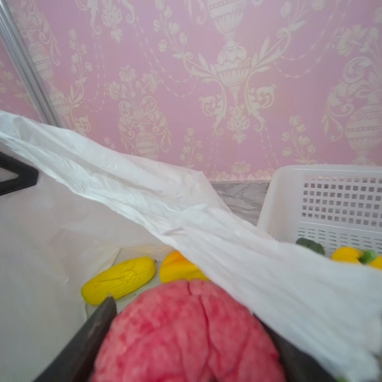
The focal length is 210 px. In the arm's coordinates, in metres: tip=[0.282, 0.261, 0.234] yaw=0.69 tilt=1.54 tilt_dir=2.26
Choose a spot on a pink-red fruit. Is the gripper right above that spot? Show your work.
Pink-red fruit: pixel (185, 333)
Where the gripper would land: (182, 308)
Offset right in the picture ≈ 0.006 m
Offset up in the picture ≈ -0.023 m
Picture right, in the arm's axes = (cos(yaw), sin(yaw)) = (cos(0.69), sin(0.69)) = (0.771, 0.637)
Picture up, in the arm's axes = (-sin(yaw), cos(yaw)) = (-0.637, 0.771)
Move = offset right · picture right + offset up · picture up = 0.006 · (0.771, 0.637) + (-0.023) · (-0.637, 0.771) = (0.019, -0.014) m
New position = tip + move = (0.282, 0.261) + (0.019, -0.014) = (0.301, 0.247) m
Distance to move = √(0.019² + (-0.014)²) = 0.024 m
Lined up (within 0.02 m)? 0.024 ≥ 0.02, so no
